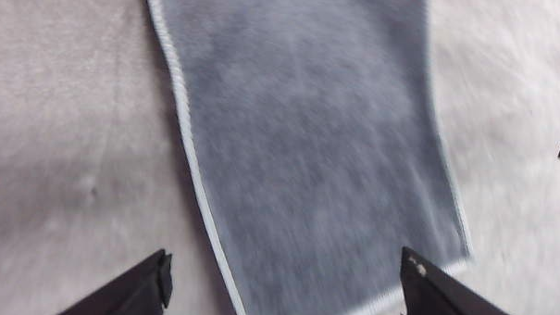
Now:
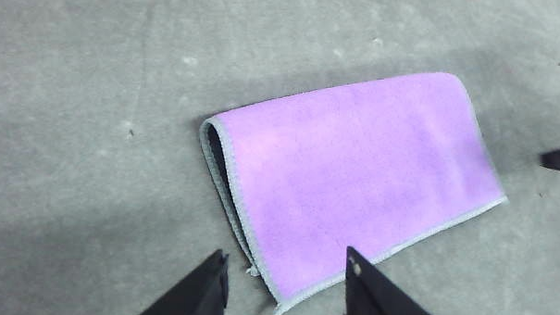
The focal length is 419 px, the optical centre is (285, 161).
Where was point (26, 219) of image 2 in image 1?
out of view
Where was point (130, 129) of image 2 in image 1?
[93, 188]
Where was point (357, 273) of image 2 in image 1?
on the gripper
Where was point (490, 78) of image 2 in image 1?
[475, 128]
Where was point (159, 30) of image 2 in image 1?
[140, 42]
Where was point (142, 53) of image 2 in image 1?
[115, 75]
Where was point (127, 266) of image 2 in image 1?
out of view
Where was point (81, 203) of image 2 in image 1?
[18, 301]
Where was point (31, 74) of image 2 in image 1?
out of view
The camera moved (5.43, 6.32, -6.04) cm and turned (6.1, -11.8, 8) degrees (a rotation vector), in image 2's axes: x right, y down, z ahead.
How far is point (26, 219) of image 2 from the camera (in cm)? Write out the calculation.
In image 1: out of view, so can't triangulate
Depth ≈ 22.6 cm
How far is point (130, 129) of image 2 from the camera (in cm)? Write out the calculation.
In image 1: (93, 188)
Lens distortion: small
Without the rotation = (93, 188) rotated by (-6.1, 11.8, -8) degrees = (196, 249)
Shift in y = 249 − 129 = 120 px
Pixels from centre = 249 − 161 = 88 px
Depth = (focal length × move down − pixels from centre × move ahead) ÷ shift = (419 × 6.32 − 88 × (-6.04)) ÷ 120 = (2648.08 − (-531.52)) ÷ 120 = 3179.6 ÷ 120 = 26.5 cm
